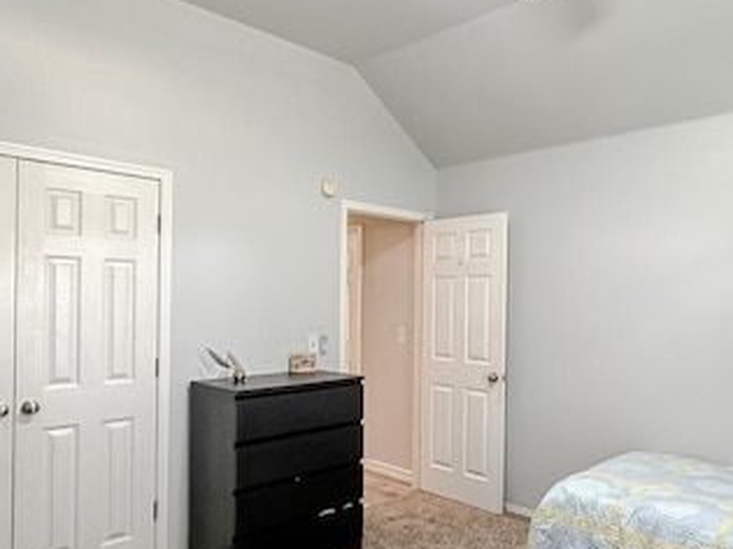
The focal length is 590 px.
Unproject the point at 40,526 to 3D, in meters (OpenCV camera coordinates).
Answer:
(-1.42, 1.13, 2.78)

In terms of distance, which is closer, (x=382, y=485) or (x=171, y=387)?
(x=171, y=387)

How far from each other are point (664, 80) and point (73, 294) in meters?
3.13

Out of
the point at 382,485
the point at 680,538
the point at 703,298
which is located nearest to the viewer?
the point at 680,538

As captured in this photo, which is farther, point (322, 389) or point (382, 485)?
point (382, 485)

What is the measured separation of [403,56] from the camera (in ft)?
12.1

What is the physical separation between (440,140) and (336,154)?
0.81 metres

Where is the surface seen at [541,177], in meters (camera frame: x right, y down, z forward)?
(1.19, -0.64, 3.85)

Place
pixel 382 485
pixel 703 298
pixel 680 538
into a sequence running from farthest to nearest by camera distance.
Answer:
pixel 382 485 → pixel 703 298 → pixel 680 538

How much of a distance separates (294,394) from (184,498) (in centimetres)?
81

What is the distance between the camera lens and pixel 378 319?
4.87 meters

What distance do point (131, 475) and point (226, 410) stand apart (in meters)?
0.59

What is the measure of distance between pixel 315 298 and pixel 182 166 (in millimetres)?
1076

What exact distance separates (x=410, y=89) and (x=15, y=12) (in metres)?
2.11

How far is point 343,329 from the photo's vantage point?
3.88m

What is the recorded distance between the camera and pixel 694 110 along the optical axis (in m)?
3.07

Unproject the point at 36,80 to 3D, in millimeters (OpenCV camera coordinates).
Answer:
(-1429, -848, 2861)

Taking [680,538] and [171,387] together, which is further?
[171,387]

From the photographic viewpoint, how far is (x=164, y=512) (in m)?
3.10

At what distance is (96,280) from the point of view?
2970mm

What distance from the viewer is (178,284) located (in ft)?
10.5

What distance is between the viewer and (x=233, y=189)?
135 inches

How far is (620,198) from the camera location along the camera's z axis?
344 centimetres
